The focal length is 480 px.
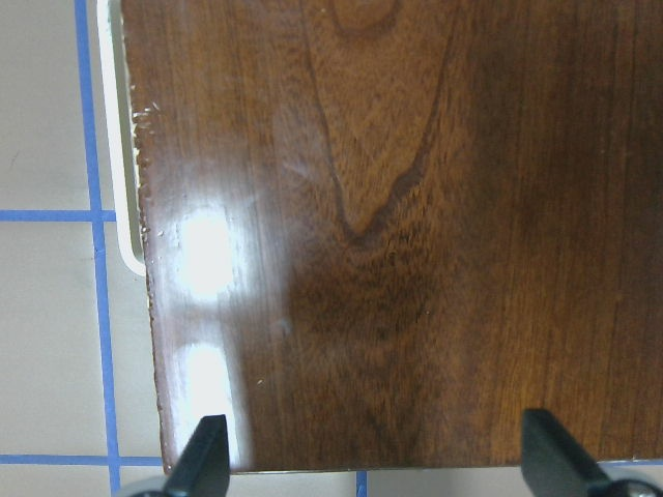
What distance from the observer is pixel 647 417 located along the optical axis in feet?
0.777

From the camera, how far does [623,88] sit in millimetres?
213

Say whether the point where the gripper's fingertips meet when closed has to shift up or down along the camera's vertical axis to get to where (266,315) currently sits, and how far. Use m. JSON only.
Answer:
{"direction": "up", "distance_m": 0.027}

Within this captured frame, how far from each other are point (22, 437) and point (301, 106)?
0.460 metres

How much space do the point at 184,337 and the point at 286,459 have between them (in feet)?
0.261

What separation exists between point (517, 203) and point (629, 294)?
70mm

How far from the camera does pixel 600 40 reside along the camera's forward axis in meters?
0.210

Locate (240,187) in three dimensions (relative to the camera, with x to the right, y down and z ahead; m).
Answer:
(-0.043, -0.029, 0.220)

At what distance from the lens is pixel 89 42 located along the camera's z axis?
1.359 ft

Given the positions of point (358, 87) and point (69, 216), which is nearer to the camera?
point (358, 87)

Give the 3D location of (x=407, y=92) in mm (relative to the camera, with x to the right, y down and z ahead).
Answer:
(33, -70, 213)

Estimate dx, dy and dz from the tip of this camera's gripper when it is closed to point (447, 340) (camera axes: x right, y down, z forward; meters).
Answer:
(0.042, -0.014, 0.071)

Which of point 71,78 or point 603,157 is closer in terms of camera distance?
point 603,157

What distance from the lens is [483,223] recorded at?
222 millimetres

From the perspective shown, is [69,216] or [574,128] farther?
[69,216]

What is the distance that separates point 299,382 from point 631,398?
163mm

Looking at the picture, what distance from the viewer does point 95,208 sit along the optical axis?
1.426ft

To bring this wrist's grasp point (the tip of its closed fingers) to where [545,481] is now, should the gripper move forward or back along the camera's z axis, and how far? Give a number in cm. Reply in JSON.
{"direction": "back", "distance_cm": 3.0}

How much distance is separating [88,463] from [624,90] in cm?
53.4

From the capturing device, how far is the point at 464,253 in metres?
0.224

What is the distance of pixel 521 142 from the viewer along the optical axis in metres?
0.217

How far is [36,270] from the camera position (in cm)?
44.4

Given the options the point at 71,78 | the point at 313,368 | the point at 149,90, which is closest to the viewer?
the point at 149,90

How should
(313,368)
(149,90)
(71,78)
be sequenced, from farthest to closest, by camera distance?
(71,78) > (313,368) > (149,90)

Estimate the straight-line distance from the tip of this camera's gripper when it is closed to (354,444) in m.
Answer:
0.088

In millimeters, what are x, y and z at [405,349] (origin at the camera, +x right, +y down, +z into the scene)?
(34, 48, 232)

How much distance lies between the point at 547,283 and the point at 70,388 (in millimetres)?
440
